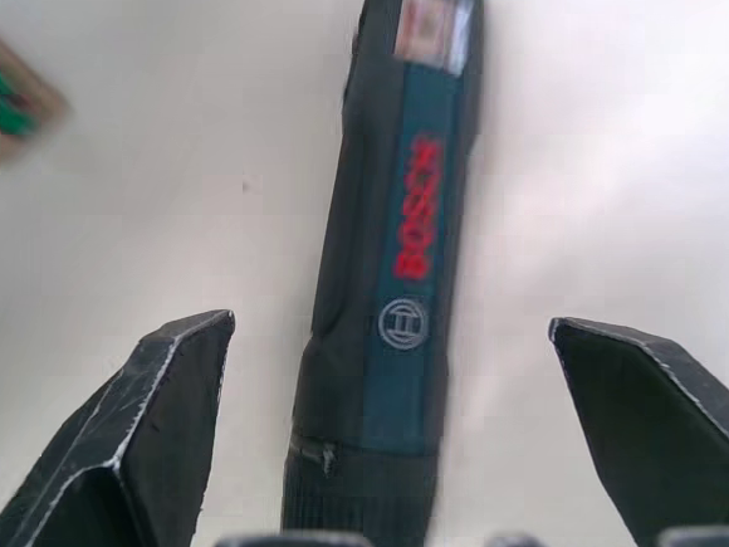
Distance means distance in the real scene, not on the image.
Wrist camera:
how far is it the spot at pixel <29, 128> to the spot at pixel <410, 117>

around 13cm

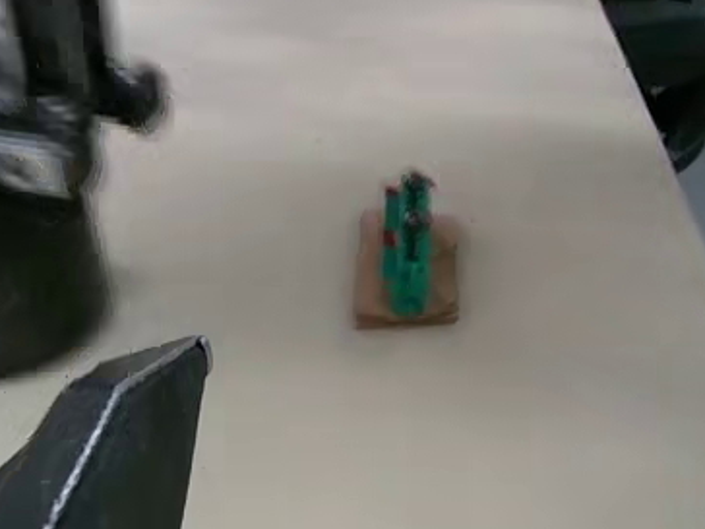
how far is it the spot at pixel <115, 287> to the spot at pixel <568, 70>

around 22cm

